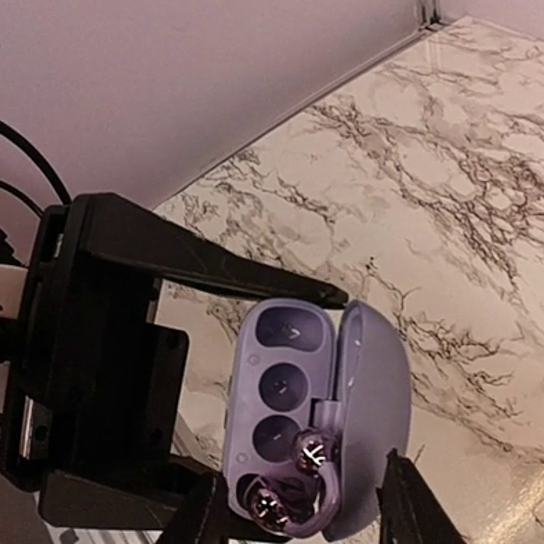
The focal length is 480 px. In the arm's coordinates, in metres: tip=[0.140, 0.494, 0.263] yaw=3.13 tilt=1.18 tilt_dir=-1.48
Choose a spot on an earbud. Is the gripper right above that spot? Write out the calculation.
Earbud: at (280, 507)
Going straight down, the gripper lands at: (311, 503)
Offset right in the picture: about -0.009 m
Offset up in the picture: about 0.000 m
Picture right, in the arm's axes = (cos(yaw), sin(yaw)) = (cos(3.13), sin(3.13)) = (-1.000, 0.012)
Picture up, in the arm's axes = (-sin(yaw), cos(yaw)) = (-0.012, -1.000)
Move = offset right * picture right + offset up * picture up = -0.009 * (-1.000, 0.012) + 0.000 * (-0.012, -1.000) = (0.009, 0.000) m
New position = tip + move = (0.140, 0.494) + (0.009, 0.000) = (0.149, 0.494) m
Length of the move = sqrt(0.009^2 + 0.000^2) = 0.009 m
Lined up (within 0.02 m)? 0.009 < 0.02, so yes
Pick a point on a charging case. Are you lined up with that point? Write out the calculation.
Charging case: at (305, 376)
Going straight down, the gripper lands at: (311, 503)
Offset right in the picture: about 0.001 m
Offset up in the picture: about 0.033 m
Picture right, in the arm's axes = (cos(yaw), sin(yaw)) = (cos(3.13), sin(3.13)) = (-1.000, 0.012)
Picture up, in the arm's axes = (-sin(yaw), cos(yaw)) = (-0.012, -1.000)
Move = offset right * picture right + offset up * picture up = 0.001 * (-1.000, 0.012) + 0.033 * (-0.012, -1.000) = (-0.001, -0.033) m
New position = tip + move = (0.140, 0.494) + (-0.001, -0.033) = (0.139, 0.461) m
Length of the move = sqrt((-0.001)^2 + (-0.033)^2) = 0.033 m
Lined up (within 0.02 m)? 0.033 >= 0.02, so no
